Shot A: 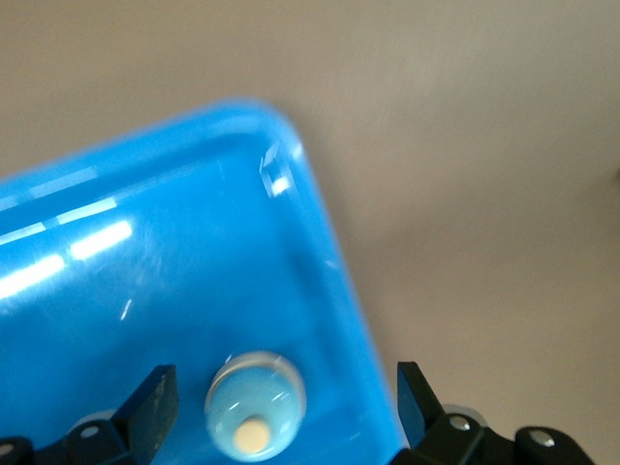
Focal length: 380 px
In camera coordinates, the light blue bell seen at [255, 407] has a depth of 22 centimeters.
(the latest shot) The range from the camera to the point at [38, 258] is 23 centimeters.
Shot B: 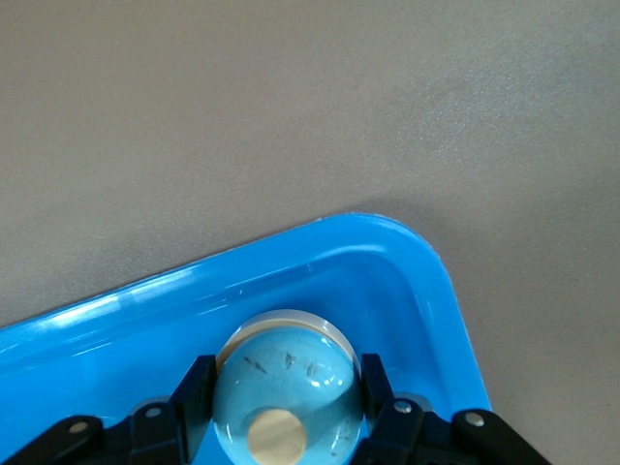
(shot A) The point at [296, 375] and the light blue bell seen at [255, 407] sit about 4 centimeters from each other.
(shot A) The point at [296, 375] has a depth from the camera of 25 centimeters.
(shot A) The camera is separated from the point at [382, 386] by 23 centimeters.
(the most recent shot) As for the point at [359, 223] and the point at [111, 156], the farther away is the point at [111, 156].
